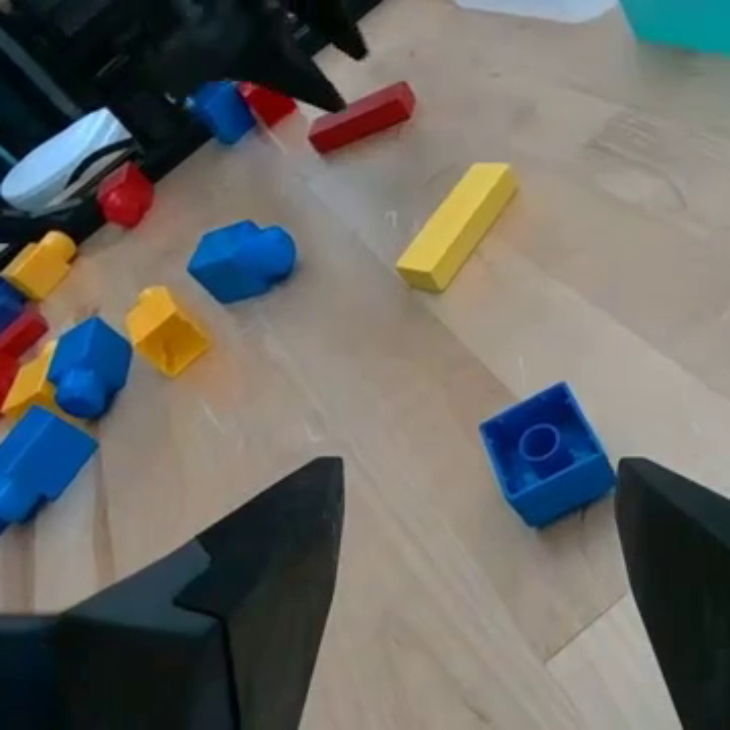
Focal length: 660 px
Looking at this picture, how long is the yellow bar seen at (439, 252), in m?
My estimate is 0.073 meters.
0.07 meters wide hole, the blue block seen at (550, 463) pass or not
Yes
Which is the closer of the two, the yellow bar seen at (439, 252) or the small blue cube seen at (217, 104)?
The yellow bar is in front.
